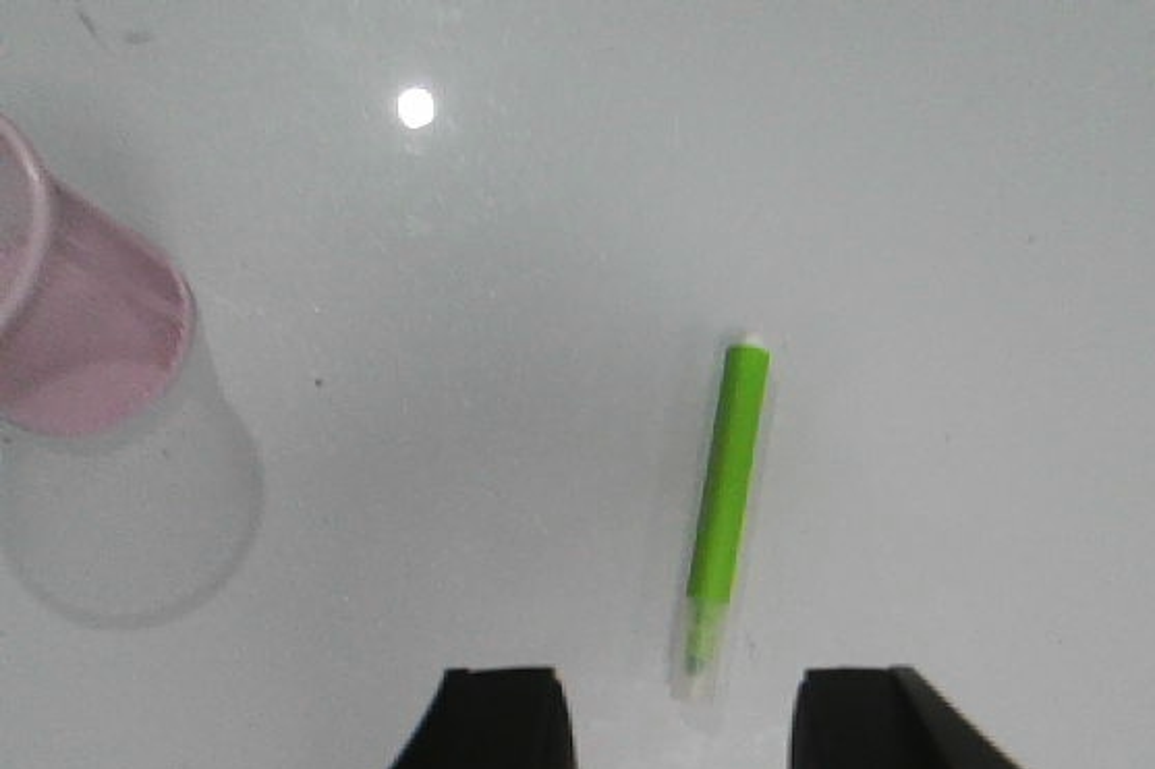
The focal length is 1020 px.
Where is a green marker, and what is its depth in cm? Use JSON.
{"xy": [716, 550], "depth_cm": 35.2}
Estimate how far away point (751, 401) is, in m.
0.359
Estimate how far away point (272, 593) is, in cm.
36.2
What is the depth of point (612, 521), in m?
0.366
